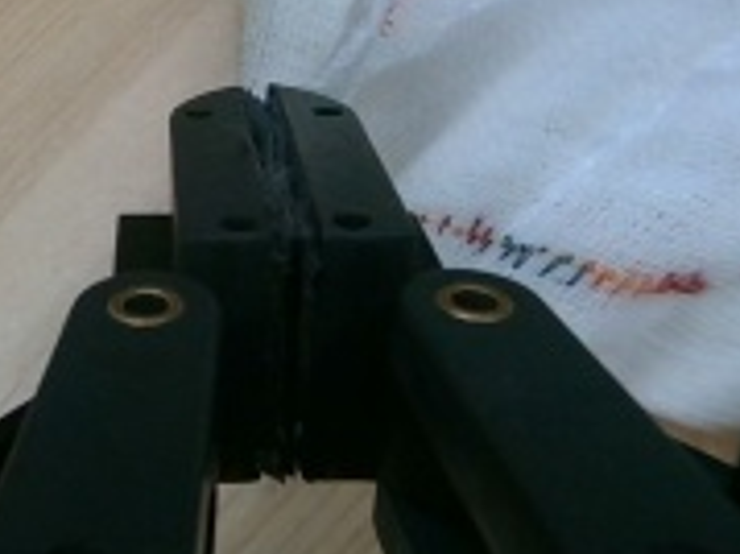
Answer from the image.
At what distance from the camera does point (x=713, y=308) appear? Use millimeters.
119 mm

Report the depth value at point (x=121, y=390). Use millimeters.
65 mm

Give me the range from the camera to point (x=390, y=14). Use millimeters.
148 mm

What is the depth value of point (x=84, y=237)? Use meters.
0.141 m

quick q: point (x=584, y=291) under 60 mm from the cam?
No

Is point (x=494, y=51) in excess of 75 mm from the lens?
Yes

